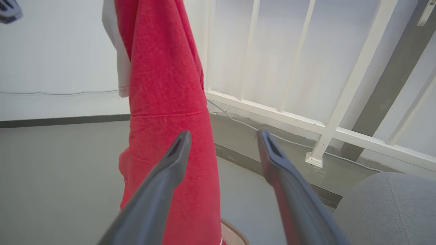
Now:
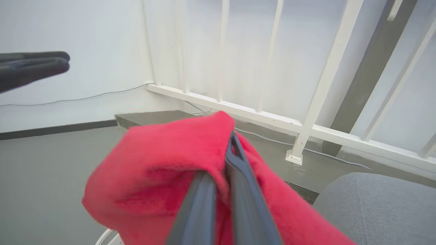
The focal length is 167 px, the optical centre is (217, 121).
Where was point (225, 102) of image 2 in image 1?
[246, 101]
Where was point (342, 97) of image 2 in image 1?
[365, 101]
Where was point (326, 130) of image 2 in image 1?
[349, 133]
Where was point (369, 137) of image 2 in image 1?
[394, 142]
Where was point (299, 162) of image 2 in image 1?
[320, 165]
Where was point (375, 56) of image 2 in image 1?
[402, 62]
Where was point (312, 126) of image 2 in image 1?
[336, 128]
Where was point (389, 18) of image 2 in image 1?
[419, 23]
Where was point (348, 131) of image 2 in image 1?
[371, 135]
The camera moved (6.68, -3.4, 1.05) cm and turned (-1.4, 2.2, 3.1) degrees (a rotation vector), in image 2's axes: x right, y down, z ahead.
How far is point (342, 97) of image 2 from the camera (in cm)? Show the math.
Match in image 1: (365, 101)
Lens distortion: too large to triangulate
Depth ≈ 75.8 cm
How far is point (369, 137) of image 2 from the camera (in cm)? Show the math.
Match in image 1: (394, 142)
Lens distortion: too large to triangulate
Depth ≈ 57.8 cm
